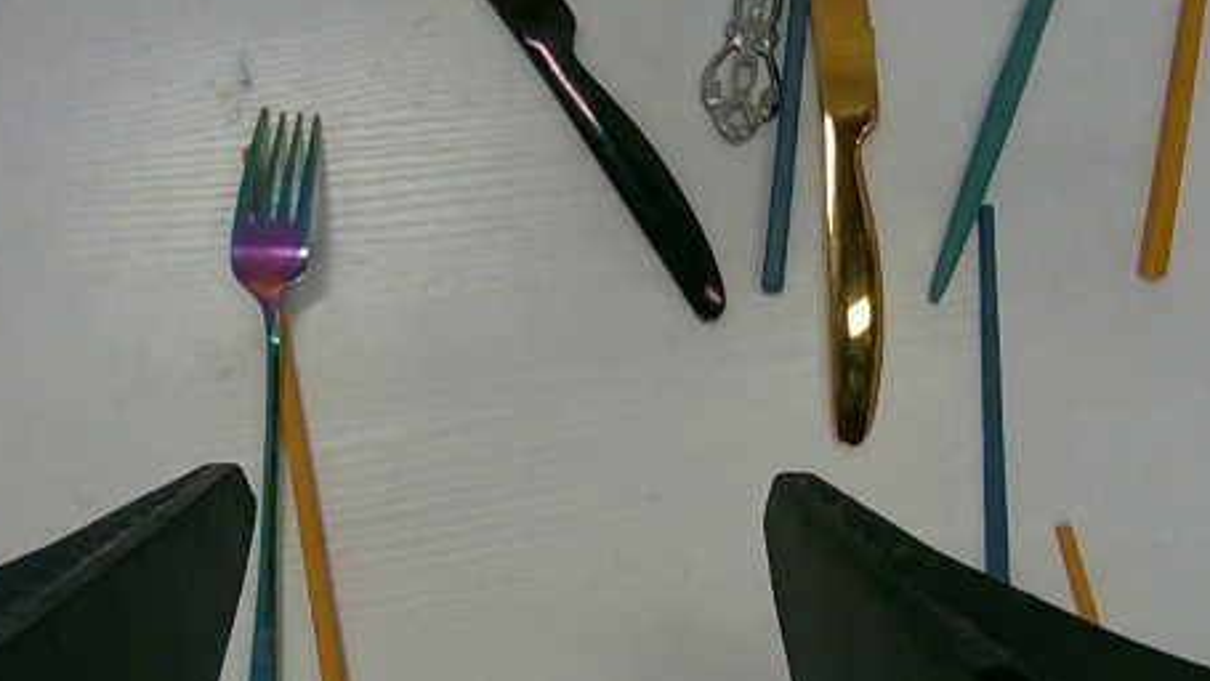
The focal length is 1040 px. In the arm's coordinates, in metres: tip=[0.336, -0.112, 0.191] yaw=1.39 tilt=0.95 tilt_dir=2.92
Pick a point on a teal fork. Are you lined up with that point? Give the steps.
Teal fork: pixel (1035, 11)
Going straight down, the gripper lands at: (498, 464)
Gap right in the image ≈ 0.170 m
Gap up in the image ≈ 0.145 m
Image right, in the arm's axes = (cos(yaw), sin(yaw)) = (cos(1.39), sin(1.39)) = (0.180, 0.984)
Image up, in the arm's axes = (-sin(yaw), cos(yaw)) = (-0.984, 0.180)
Move = gap right × image right + gap up × image up = 0.170 × (0.180, 0.984) + 0.145 × (-0.984, 0.180) = (-0.112, 0.193) m
New position = tip + move = (0.336, -0.112) + (-0.112, 0.193) = (0.224, 0.081) m
Distance to move = √((-0.112)² + 0.193²) = 0.223 m
Lined up (within 0.02 m)? 0.223 ≥ 0.02, so no
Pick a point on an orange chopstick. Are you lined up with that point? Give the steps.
Orange chopstick: pixel (312, 544)
Going straight down, the gripper lands at: (498, 464)
Gap right in the image ≈ -0.057 m
Gap up in the image ≈ -0.025 m
Image right, in the arm's axes = (cos(yaw), sin(yaw)) = (cos(1.39), sin(1.39)) = (0.180, 0.984)
Image up, in the arm's axes = (-sin(yaw), cos(yaw)) = (-0.984, 0.180)
Move = gap right × image right + gap up × image up = -0.057 × (0.180, 0.984) + (-0.025) × (-0.984, 0.180) = (0.014, -0.061) m
New position = tip + move = (0.336, -0.112) + (0.014, -0.061) = (0.350, -0.173) m
Distance to move = √(0.014² + (-0.061)²) = 0.063 m
Lined up (within 0.02 m)? 0.063 ≥ 0.02, so no
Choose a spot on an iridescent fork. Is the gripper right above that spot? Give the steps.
Iridescent fork: pixel (272, 254)
Going straight down, the gripper lands at: (498, 464)
Gap right in the image ≈ -0.068 m
Gap up in the image ≈ 0.063 m
Image right, in the arm's axes = (cos(yaw), sin(yaw)) = (cos(1.39), sin(1.39)) = (0.180, 0.984)
Image up, in the arm's axes = (-sin(yaw), cos(yaw)) = (-0.984, 0.180)
Move = gap right × image right + gap up × image up = -0.068 × (0.180, 0.984) + 0.063 × (-0.984, 0.180) = (-0.074, -0.056) m
New position = tip + move = (0.336, -0.112) + (-0.074, -0.056) = (0.262, -0.168) m
Distance to move = √((-0.074)² + (-0.056)²) = 0.093 m
Lined up (within 0.02 m)? 0.093 ≥ 0.02, so no
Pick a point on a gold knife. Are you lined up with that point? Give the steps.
Gold knife: pixel (847, 171)
Going straight down, the gripper lands at: (498, 464)
Gap right in the image ≈ 0.109 m
Gap up in the image ≈ 0.093 m
Image right, in the arm's axes = (cos(yaw), sin(yaw)) = (cos(1.39), sin(1.39)) = (0.180, 0.984)
Image up, in the arm's axes = (-sin(yaw), cos(yaw)) = (-0.984, 0.180)
Move = gap right × image right + gap up × image up = 0.109 × (0.180, 0.984) + 0.093 × (-0.984, 0.180) = (-0.072, 0.124) m
New position = tip + move = (0.336, -0.112) + (-0.072, 0.124) = (0.264, 0.012) m
Distance to move = √((-0.072)² + 0.124²) = 0.143 m
Lined up (within 0.02 m)? 0.143 ≥ 0.02, so no
